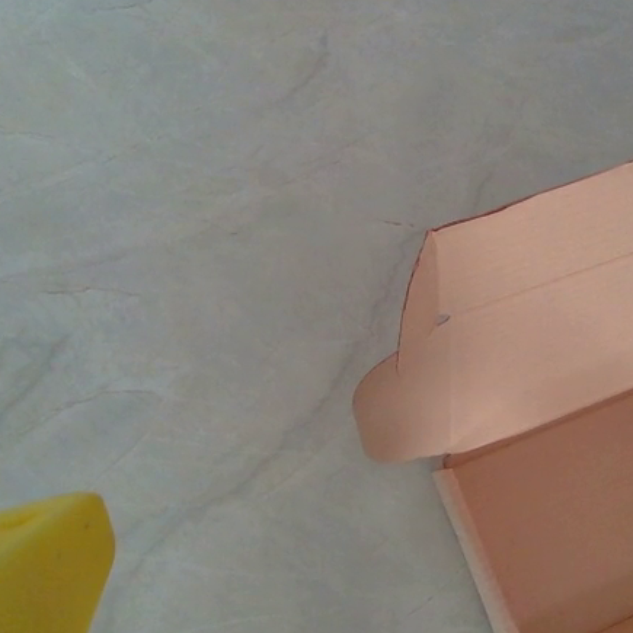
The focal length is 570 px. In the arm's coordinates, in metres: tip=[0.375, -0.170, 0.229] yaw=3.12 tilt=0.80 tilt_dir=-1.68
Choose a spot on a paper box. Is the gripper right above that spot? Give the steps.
Paper box: at (550, 368)
Spot straight below the gripper: (358, 514)
Gap right in the picture: about 0.075 m
Gap up in the picture: about 0.056 m
Picture right, in the arm's axes = (cos(yaw), sin(yaw)) = (cos(3.12), sin(3.12)) = (-1.000, 0.022)
Picture up, in the arm's axes = (-sin(yaw), cos(yaw)) = (-0.022, -1.000)
Move = gap right * picture right + gap up * picture up = 0.075 * (-1.000, 0.022) + 0.056 * (-0.022, -1.000) = (-0.076, -0.054) m
Goal = tip + move = (0.375, -0.170) + (-0.076, -0.054) = (0.299, -0.224) m
Length of the move = sqrt((-0.076)^2 + (-0.054)^2) = 0.093 m
Lined up (within 0.02 m)? 0.093 >= 0.02, so no
